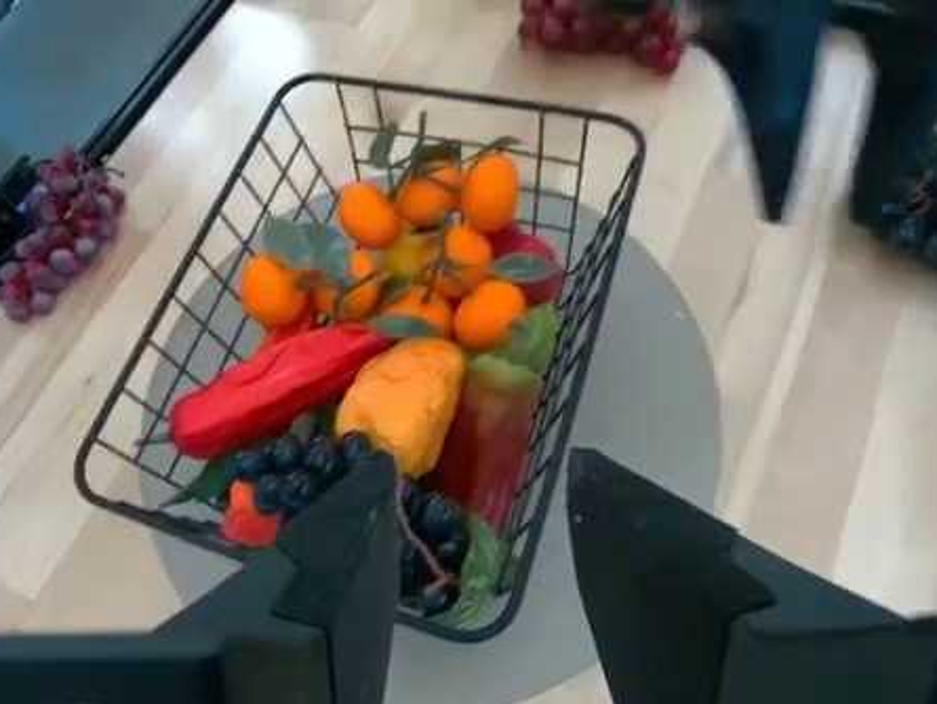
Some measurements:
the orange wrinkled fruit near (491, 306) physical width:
4.5 cm.
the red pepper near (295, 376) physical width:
4.1 cm.
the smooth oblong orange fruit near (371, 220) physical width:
4.4 cm.
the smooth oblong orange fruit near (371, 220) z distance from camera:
41.6 cm.
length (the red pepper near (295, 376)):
12.3 cm.
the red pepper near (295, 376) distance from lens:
37.4 cm.
